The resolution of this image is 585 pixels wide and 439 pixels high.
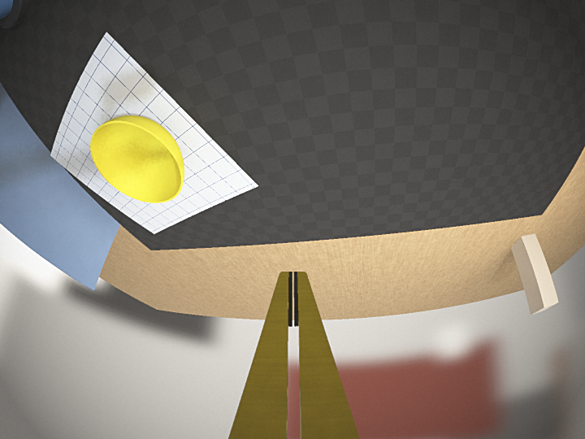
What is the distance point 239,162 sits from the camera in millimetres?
333

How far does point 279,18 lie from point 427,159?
26.2cm

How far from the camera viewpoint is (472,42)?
0.521 ft

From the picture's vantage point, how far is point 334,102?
0.250m

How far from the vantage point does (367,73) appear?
21.7cm

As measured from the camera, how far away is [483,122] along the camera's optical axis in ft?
0.769

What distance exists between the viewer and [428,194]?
0.358 meters

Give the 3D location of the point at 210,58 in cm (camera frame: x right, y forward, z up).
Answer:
(-8.8, 20.9, 17.1)

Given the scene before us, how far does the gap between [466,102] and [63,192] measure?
0.942 meters

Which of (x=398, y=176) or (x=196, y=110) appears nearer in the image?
(x=196, y=110)

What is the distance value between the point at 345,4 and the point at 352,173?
225 mm

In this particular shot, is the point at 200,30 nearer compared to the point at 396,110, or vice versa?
the point at 200,30

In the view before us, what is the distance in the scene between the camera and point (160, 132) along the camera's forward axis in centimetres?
23.9

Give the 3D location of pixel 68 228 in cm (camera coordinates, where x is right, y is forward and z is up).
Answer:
(-67.1, 51.1, -2.6)

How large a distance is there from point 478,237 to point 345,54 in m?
2.379

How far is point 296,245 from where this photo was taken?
206.5 centimetres

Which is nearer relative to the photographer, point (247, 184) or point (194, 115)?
point (194, 115)
